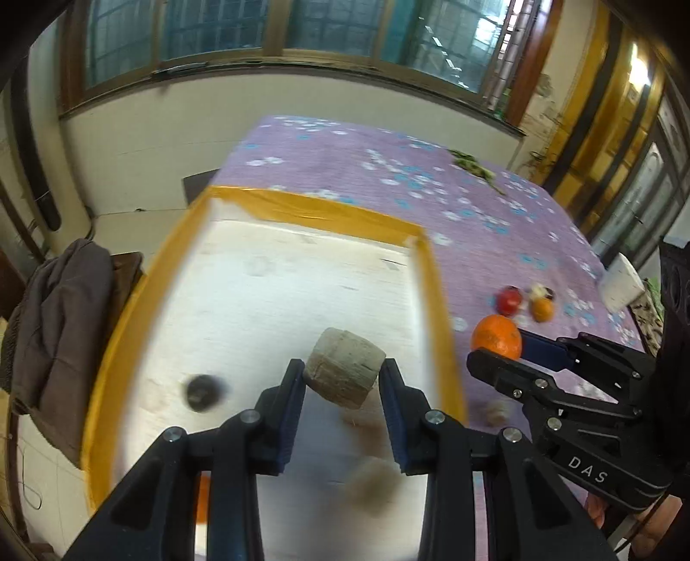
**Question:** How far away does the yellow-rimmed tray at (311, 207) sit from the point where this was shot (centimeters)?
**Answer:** roughly 25.3 cm

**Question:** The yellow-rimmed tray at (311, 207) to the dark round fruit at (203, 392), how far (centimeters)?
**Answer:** roughly 19.3 cm

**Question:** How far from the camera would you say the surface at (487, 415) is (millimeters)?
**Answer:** roughly 187 mm

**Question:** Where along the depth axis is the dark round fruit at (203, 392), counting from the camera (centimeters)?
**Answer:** roughly 14.2 cm

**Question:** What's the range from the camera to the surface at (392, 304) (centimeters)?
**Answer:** roughly 24.3 cm

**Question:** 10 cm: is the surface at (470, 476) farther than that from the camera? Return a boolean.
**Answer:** false

